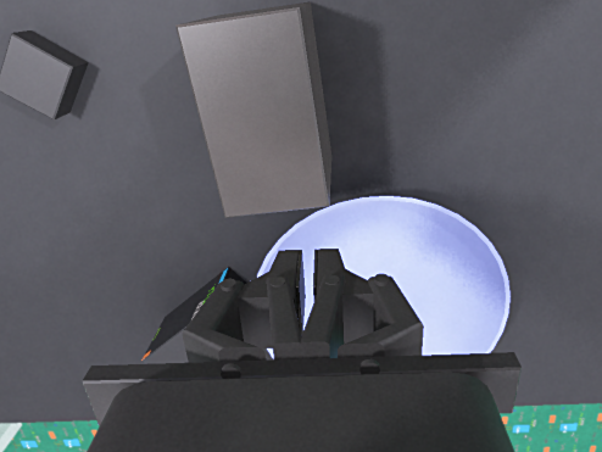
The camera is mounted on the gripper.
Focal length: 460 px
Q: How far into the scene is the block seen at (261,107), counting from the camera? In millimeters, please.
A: The block seen at (261,107) sits about 225 mm away.
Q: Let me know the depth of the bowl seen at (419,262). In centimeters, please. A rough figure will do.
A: 35 cm.
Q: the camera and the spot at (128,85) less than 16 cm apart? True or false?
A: false
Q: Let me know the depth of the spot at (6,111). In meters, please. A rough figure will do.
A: Approximately 0.32 m.
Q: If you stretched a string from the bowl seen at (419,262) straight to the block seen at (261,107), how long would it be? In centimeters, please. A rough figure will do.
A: My estimate is 19 cm.
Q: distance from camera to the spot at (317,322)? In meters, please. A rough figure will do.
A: 0.12 m.
